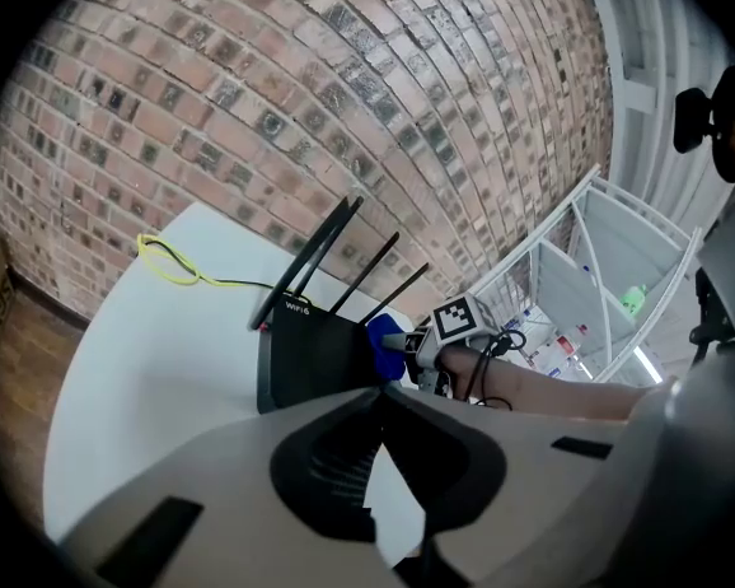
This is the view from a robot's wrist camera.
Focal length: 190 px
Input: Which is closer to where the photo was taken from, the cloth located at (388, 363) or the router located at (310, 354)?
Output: Looks like the router.
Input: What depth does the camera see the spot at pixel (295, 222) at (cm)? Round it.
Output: The camera is 43cm from the spot at pixel (295, 222).
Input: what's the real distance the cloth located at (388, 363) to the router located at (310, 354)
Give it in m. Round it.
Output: About 0.14m, straight-line.
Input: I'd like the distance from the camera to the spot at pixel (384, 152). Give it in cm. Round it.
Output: 38cm, roughly.
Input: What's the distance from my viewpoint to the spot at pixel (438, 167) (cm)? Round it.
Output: 43cm from the camera.
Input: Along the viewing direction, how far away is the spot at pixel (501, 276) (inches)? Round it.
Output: Its depth is about 36in.
